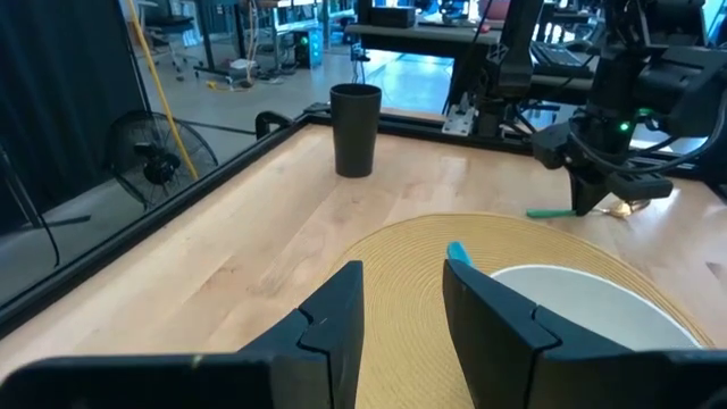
1. Should the operator aim the camera further right or left to frame the white bowl at <607, 308> in the middle?
Right.
2. If you stood in front of the camera looking at it, would the white bowl at <607, 308> be on your right?
No.
